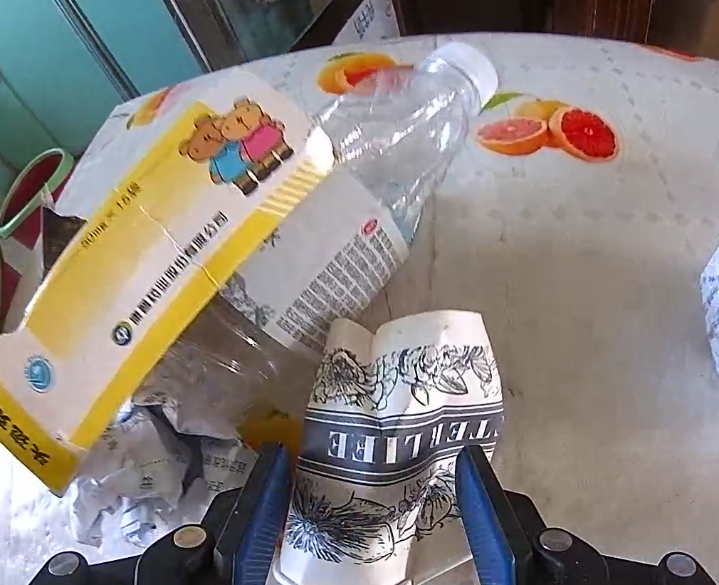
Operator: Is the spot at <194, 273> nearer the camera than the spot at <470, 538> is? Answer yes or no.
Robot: No.
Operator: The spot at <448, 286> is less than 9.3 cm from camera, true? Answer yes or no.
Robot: No.
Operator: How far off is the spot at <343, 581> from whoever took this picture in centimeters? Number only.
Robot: 10.2
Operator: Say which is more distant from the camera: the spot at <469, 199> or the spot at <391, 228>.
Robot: spot at <469, 199>
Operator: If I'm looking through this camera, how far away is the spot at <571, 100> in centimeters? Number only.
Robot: 22.1
